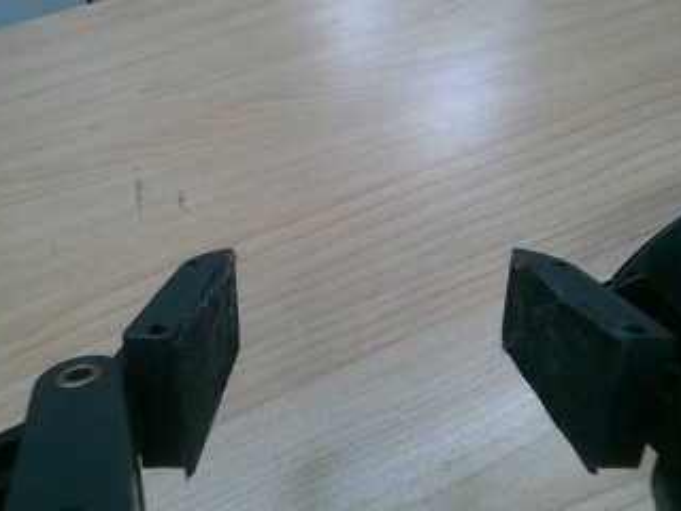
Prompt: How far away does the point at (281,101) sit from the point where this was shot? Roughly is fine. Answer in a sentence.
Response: The range from the camera to the point at (281,101) is 27 cm.

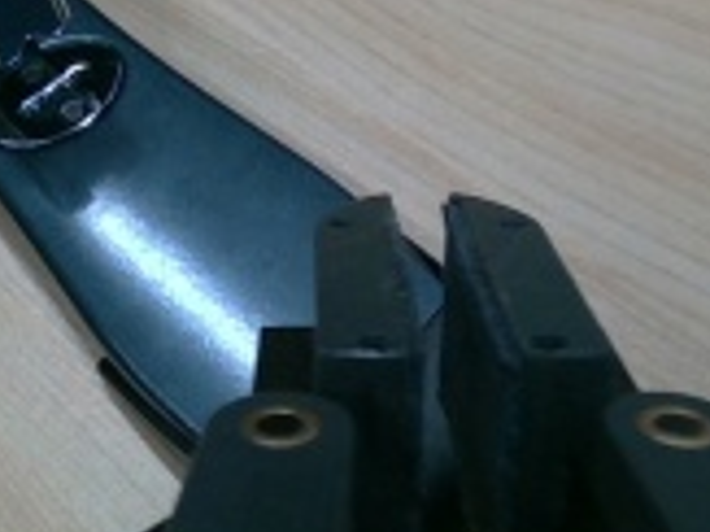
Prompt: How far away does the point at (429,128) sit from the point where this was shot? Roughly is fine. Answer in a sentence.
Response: The range from the camera to the point at (429,128) is 18 cm.

